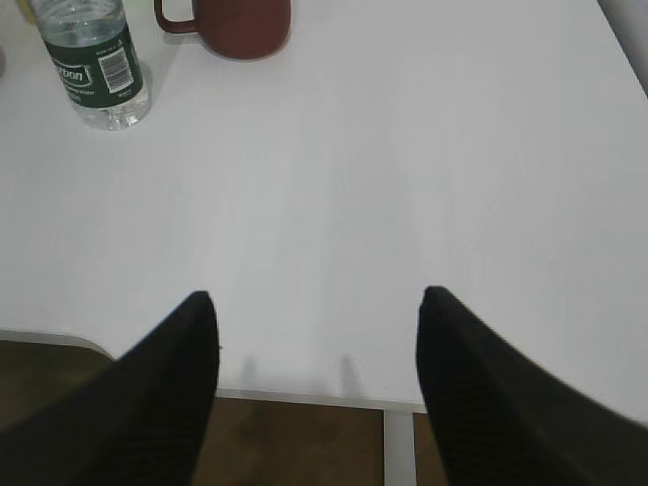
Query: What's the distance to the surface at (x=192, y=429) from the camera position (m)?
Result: About 0.099m.
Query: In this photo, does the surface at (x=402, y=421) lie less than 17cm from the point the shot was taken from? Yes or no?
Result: No.
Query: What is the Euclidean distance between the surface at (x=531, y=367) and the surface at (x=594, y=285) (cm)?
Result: About 24.7cm.
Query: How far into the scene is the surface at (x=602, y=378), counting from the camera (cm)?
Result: About 26.5cm.
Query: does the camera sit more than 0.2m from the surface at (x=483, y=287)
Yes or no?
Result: Yes.
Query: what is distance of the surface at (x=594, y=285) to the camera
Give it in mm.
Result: About 298mm.
